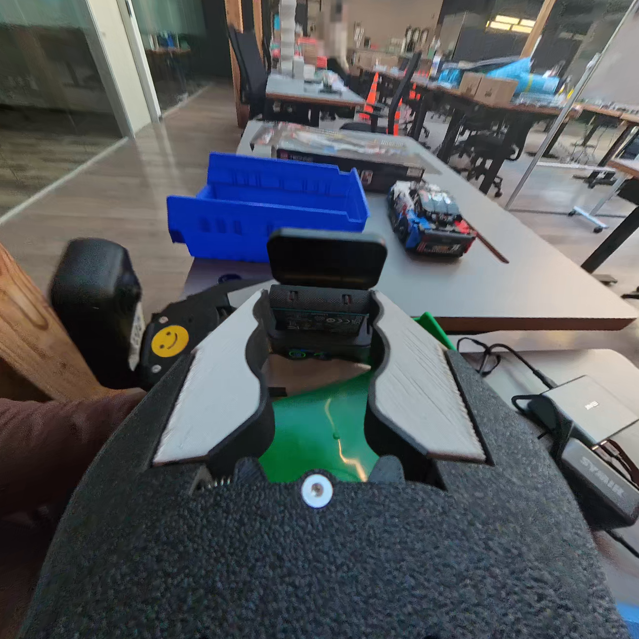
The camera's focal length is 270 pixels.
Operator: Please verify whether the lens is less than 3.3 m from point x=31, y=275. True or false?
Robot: true
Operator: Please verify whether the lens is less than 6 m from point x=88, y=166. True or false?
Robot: true
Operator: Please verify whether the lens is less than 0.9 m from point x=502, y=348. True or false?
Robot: true
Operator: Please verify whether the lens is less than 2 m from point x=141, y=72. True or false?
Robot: false
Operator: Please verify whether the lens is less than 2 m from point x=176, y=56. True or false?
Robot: false
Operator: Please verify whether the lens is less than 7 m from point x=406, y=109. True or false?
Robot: true
